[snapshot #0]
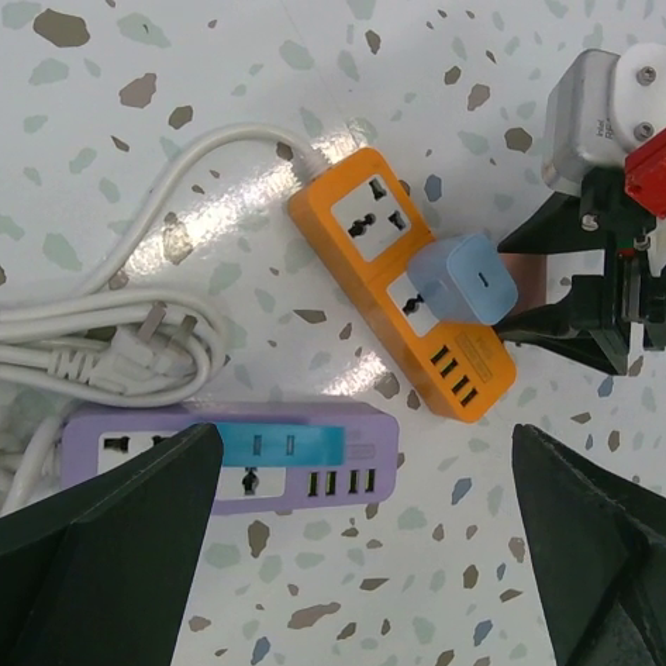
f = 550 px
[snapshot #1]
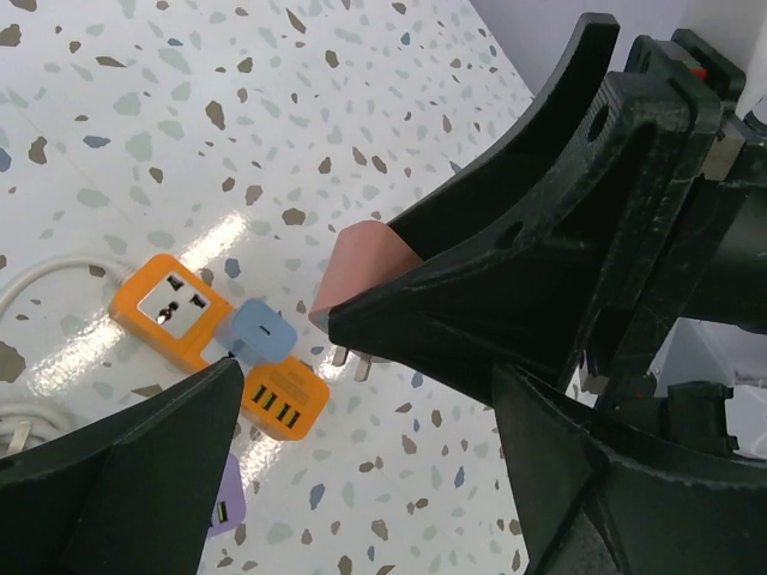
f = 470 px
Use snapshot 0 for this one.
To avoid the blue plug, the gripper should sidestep left.
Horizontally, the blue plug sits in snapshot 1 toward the left.
